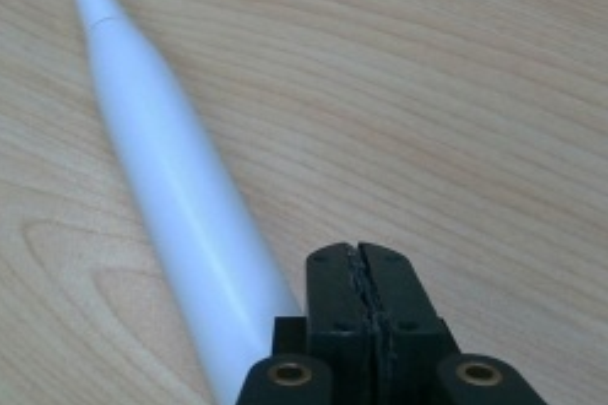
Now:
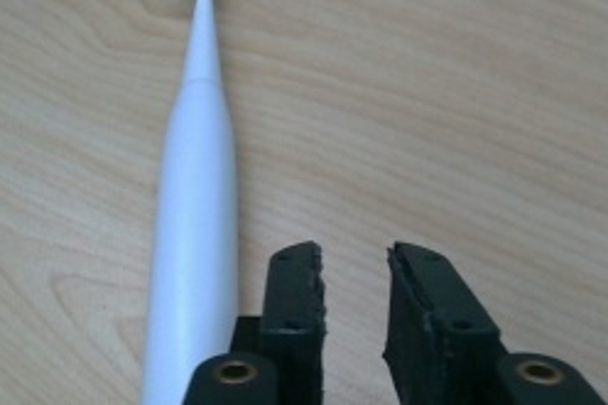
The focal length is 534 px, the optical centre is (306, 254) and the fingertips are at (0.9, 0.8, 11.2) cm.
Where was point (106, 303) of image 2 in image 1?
[82, 251]
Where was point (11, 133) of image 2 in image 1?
out of view
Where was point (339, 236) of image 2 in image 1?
[348, 179]
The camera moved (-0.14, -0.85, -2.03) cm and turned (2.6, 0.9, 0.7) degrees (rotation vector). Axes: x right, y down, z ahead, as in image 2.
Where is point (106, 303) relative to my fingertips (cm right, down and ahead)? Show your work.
In image 1: (82, 251)
Lens distortion: small
Corrected for the turn = (82, 251) rotated by (-2.6, -0.9, -0.7) degrees = (72, 278)
Disparity in x = 72 - 106 = -34 px
Pixels from centre = 72 - 306 = -234 px
Depth = (focal length * move right - pixels from centre * move ahead) / disparity = (534 * (-0.14) - (-234) * (-2.03)) / (-34) = (-74.76 - 475.02) / (-34) = -549.78 / (-34) = 16.2 cm
Right of the camera = (x - centre x) * depth / focal length = (106 - 306) * 16.2 / 534 = -6.1 cm
Down from the camera = (y - centre y) * depth / focal length = (303 - 254) * 16.2 / 534 = 1.5 cm
From the fingertips = (right, down, depth) - fingertips = (-6.1, 1.5, 16.2) - (0.9, 0.8, 11.2) = (-7.0, 0.7, 5.0) cm
Between the fingers? no
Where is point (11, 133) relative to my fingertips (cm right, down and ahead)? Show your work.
In image 1: out of view, so can't triangulate
Estimated depth ≈ 19.9 cm
Right of the camera = (x - centre x) * depth / focal length = (11 - 306) * 19.9 / 534 = -11.0 cm
Down from the camera = (y - centre y) * depth / focal length = (133 - 254) * 19.9 / 534 = -4.5 cm
From the fingertips = (right, down, depth) - fingertips = (-11.0, -4.5, 19.9) - (0.9, 0.8, 11.2) = (-11.9, -5.3, 8.7) cm
Between the fingers? no
